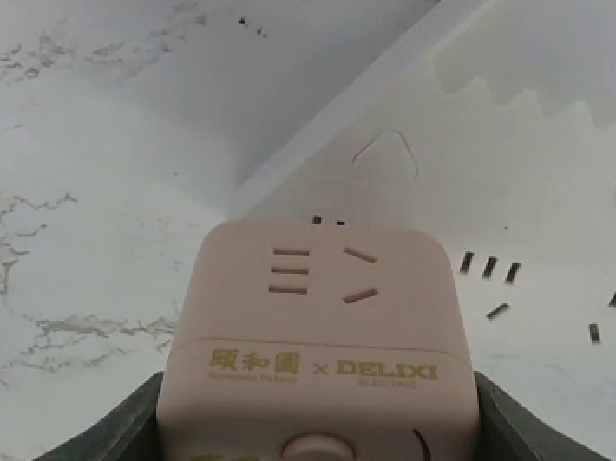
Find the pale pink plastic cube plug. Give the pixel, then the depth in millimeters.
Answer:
[320, 311], 126 millimeters

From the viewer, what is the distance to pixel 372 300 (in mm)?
129

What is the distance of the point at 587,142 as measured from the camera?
0.160 m

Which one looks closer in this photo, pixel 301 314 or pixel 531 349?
pixel 301 314

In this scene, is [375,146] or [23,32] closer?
[375,146]

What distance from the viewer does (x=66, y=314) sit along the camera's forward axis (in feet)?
0.825

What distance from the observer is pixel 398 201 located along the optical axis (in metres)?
0.175

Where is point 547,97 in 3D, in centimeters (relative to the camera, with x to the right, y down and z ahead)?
(5.5, -3.0, 15.6)

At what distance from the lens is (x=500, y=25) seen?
0.149 meters

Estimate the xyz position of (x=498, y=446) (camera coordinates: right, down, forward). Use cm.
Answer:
(3.1, 3.4, 10.5)

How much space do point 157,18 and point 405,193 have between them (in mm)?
92

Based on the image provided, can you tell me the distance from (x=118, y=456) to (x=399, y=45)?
13.2cm

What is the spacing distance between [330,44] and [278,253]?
84 millimetres

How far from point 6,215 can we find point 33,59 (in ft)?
0.185

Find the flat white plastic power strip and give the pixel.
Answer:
[542,188]

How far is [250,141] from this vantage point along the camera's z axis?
8.48 inches

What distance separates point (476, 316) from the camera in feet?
0.626

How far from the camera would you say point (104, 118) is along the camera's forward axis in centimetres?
22.0

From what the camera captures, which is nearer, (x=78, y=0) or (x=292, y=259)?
(x=292, y=259)
